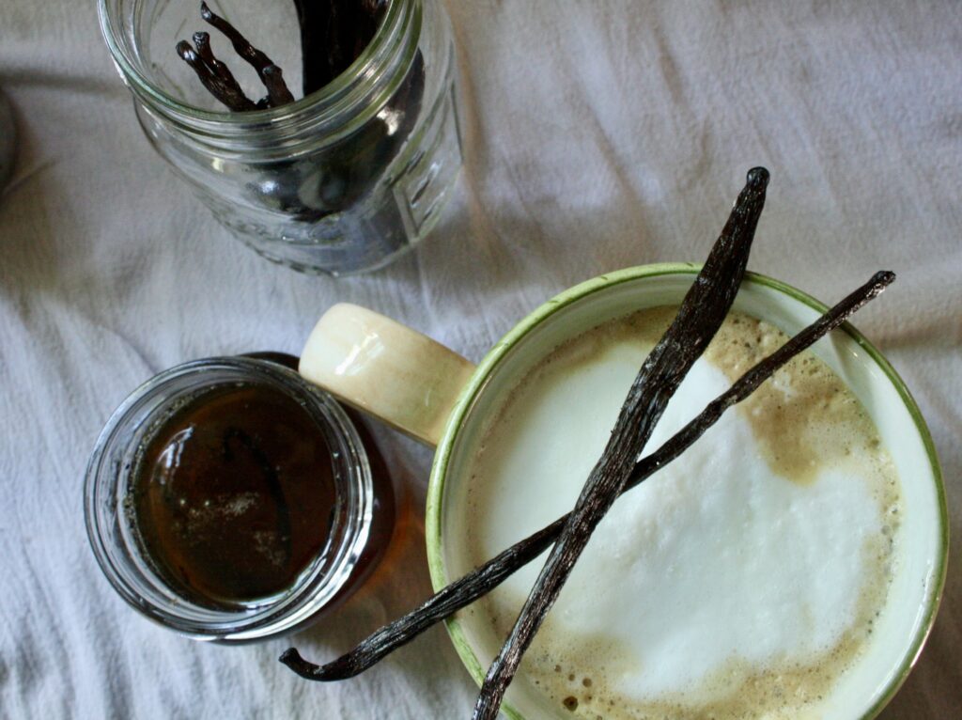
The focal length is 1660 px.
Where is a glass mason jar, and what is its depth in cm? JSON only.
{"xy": [320, 573], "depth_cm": 37.0}
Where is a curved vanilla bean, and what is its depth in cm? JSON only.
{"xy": [550, 535], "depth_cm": 33.4}
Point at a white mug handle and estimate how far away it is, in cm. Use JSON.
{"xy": [385, 370], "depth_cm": 34.0}
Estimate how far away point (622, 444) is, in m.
0.332
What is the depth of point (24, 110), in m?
0.412
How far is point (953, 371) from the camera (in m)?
0.393
